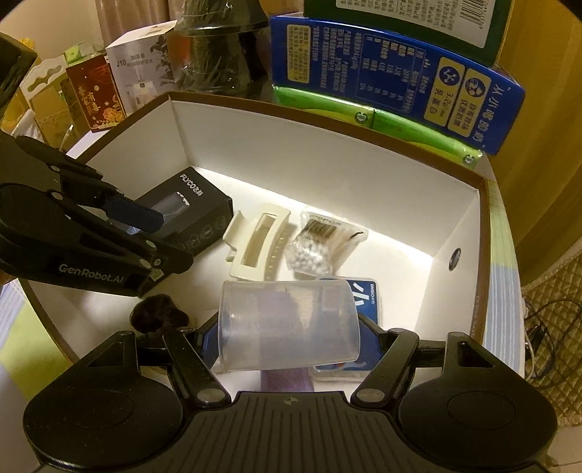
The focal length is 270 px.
* **the blue card pack located at (365, 295) depth from viewpoint:** 8in
* **the white box located at (327, 145) depth from viewpoint:** 9in
* **pixel (493, 331) depth from viewpoint:** 9in
